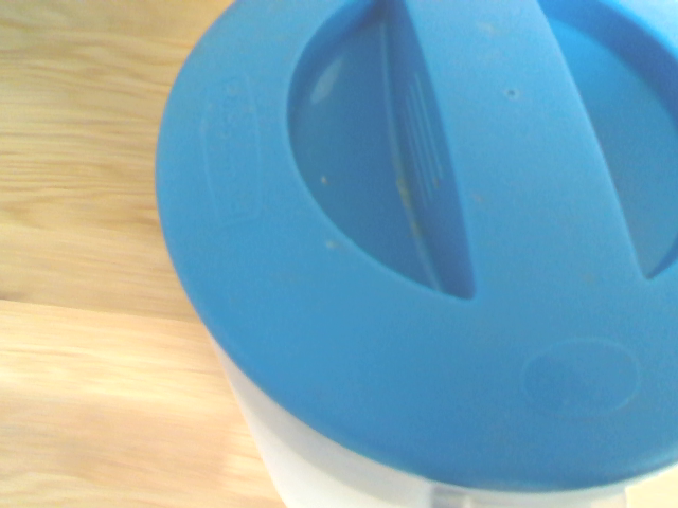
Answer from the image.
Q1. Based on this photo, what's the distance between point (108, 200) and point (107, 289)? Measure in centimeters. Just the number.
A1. 5.9

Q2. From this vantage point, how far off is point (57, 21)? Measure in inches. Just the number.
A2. 18.3

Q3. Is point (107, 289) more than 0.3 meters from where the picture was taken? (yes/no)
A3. Yes.

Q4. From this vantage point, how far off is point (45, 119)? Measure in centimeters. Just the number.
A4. 44.3

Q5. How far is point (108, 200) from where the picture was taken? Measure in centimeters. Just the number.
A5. 43.0

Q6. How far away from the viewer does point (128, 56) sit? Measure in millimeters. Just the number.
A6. 458

